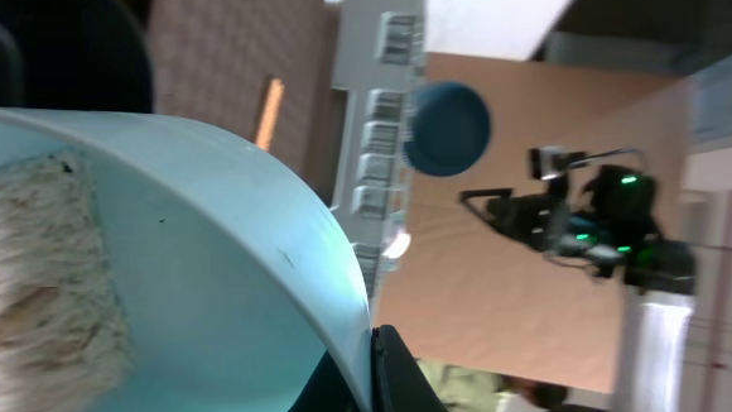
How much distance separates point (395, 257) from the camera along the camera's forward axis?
2.900 feet

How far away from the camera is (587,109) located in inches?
41.82

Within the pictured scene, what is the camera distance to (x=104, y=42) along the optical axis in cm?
12.9

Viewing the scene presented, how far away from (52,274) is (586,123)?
1.179 metres

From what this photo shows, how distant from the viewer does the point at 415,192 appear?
110.3 cm

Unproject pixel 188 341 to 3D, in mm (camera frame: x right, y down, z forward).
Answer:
(-60, 46, 138)

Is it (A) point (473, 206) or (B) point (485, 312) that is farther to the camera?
(B) point (485, 312)

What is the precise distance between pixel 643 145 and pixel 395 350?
1213mm

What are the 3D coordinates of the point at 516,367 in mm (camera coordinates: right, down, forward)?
(397, 423, 1082)

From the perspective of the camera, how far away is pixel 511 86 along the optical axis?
108.0 centimetres

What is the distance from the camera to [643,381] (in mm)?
497

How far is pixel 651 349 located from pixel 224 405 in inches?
21.27

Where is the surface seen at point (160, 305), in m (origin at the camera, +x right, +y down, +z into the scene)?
(-0.068, 0.033, 0.136)

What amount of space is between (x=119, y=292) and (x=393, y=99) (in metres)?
0.412

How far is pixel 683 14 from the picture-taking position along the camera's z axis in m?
1.178

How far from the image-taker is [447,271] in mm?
1098

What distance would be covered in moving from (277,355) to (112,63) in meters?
0.112

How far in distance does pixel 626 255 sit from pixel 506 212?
167 mm

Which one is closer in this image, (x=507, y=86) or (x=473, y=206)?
(x=473, y=206)

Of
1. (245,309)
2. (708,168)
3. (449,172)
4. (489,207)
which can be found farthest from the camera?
(708,168)

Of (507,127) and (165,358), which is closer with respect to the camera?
(165,358)

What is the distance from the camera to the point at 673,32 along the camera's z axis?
1.253 m

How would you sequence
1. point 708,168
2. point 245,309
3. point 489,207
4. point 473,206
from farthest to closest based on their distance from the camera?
point 708,168 > point 473,206 > point 489,207 > point 245,309
